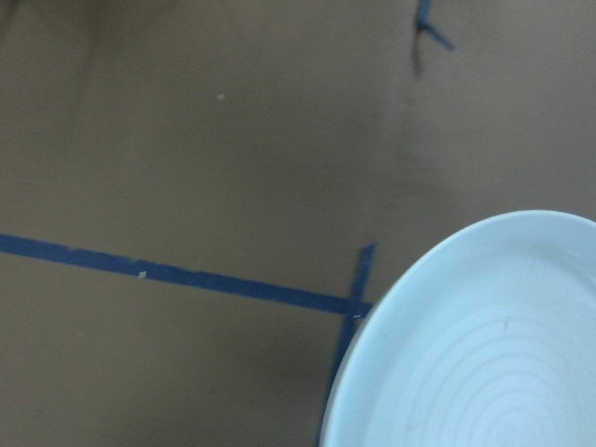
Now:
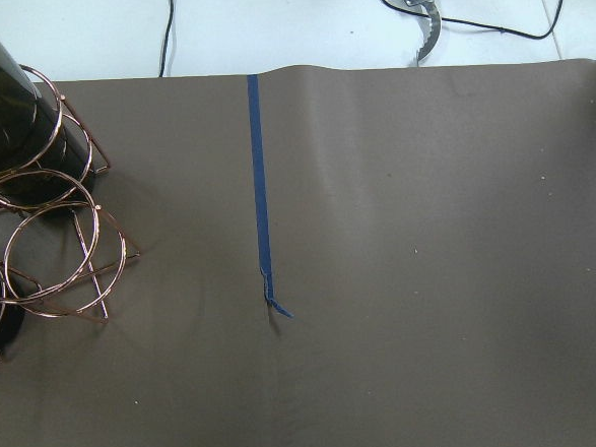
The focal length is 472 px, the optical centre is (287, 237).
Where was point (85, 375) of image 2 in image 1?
[153, 38]
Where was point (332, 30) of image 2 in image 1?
out of view
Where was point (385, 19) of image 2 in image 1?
out of view
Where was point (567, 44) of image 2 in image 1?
out of view
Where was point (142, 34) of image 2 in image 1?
out of view
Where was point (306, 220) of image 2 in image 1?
out of view
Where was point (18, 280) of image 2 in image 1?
out of view
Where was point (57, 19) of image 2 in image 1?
out of view
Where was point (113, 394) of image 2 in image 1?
[186, 75]
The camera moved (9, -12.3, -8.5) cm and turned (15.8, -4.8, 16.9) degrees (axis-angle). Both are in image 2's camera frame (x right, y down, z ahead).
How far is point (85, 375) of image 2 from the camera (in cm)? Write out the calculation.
Match in image 1: (153, 38)
Lens distortion: small
Without the rotation = (153, 38) rotated by (-15.8, 4.8, -16.9) degrees = (172, 217)
Parallax in y = 217 - 375 = -158 px
Pixels from centre = 217 - 237 = -20 px
Depth = (focal length · move down - pixels from centre · move ahead) / parallax = (472 · (-12.3) - (-20) · (-8.5)) / (-158) = (-5805.6 - 170) / (-158) = -5975.6 / (-158) = 37.8 cm
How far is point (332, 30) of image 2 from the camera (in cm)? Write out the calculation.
Match in image 1: out of view, so can't triangulate
Depth by eye ≈ 59.7 cm
